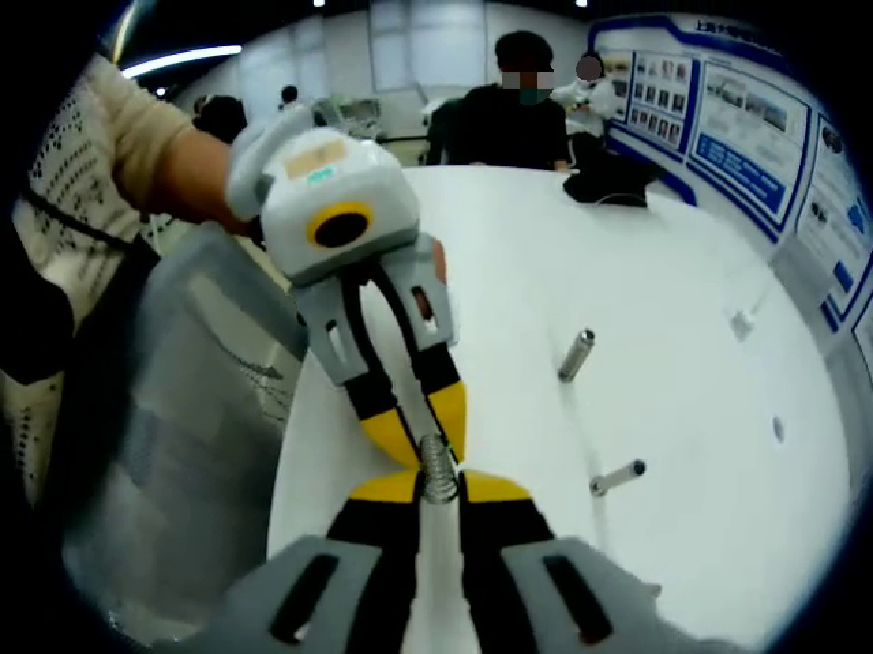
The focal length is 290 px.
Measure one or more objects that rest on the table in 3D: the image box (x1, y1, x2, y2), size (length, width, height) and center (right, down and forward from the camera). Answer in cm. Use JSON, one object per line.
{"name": "metal cylinder", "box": [589, 459, 647, 497], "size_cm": [1.5, 1.2, 5.7], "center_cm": [12.0, 10.3, 14.5]}
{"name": "metal cylinder", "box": [558, 328, 595, 383], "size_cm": [1.3, 1.2, 5.7], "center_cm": [11.0, 2.6, 21.2]}

